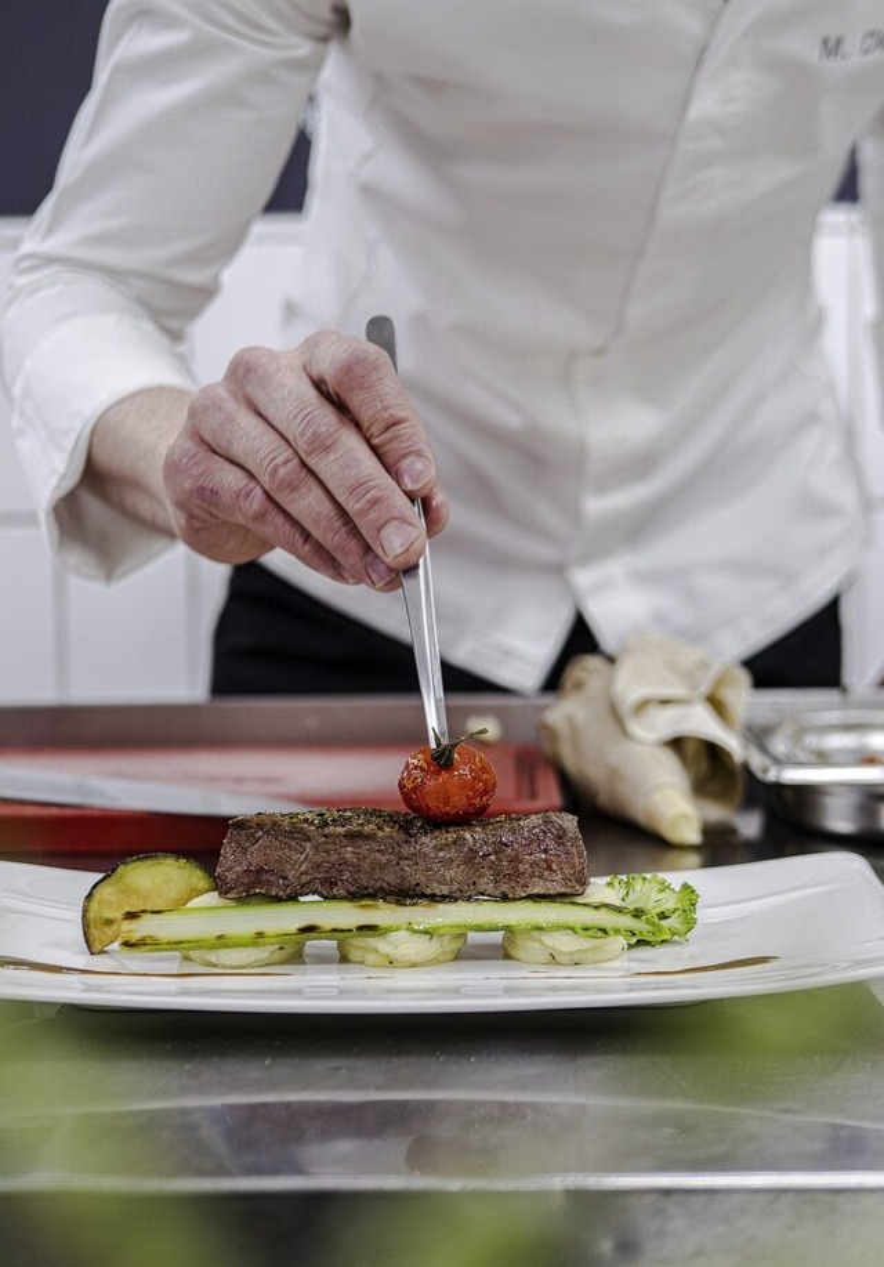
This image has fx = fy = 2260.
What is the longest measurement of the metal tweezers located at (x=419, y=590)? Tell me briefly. About 15.7 cm.
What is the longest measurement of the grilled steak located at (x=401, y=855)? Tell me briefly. About 12.3 cm.
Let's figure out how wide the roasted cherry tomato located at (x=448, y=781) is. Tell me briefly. 3.4 cm, roughly.
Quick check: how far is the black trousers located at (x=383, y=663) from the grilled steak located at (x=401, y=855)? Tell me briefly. They're about 55.2 cm apart.
